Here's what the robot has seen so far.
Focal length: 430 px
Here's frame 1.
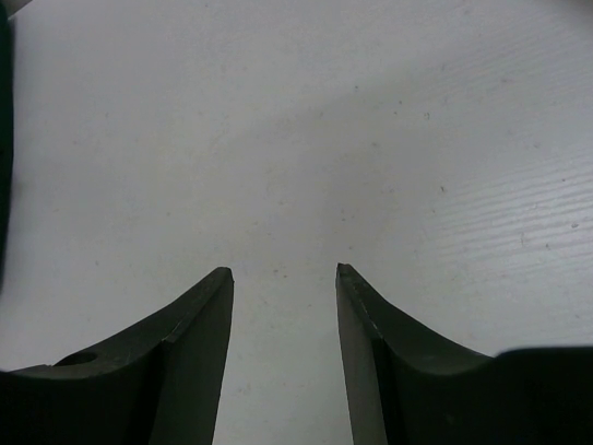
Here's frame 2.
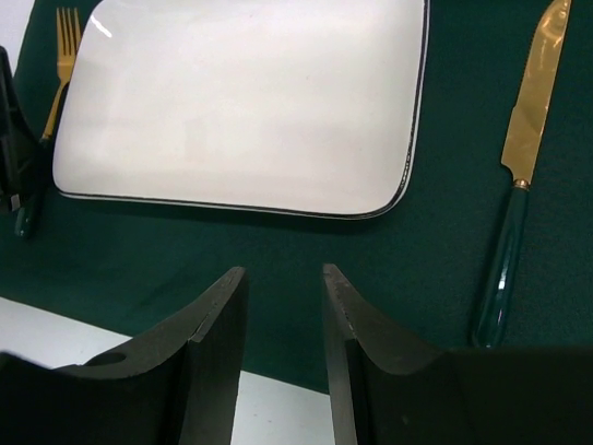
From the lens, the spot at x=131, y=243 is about 299 millimeters away.
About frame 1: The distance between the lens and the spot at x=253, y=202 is 283 millimeters.
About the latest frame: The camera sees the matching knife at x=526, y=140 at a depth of 218 millimeters.
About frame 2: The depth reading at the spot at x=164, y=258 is 286 millimeters.
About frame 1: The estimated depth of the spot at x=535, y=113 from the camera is 216 millimeters.
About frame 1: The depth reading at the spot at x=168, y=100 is 343 millimeters.
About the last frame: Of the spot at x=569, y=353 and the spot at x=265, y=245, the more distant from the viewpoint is the spot at x=265, y=245.
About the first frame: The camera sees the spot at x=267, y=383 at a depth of 253 millimeters.
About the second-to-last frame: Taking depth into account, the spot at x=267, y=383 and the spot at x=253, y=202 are 111 millimeters apart.
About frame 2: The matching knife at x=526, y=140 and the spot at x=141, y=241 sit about 244 millimeters from each other.
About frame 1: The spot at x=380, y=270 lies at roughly 235 millimeters from the camera.
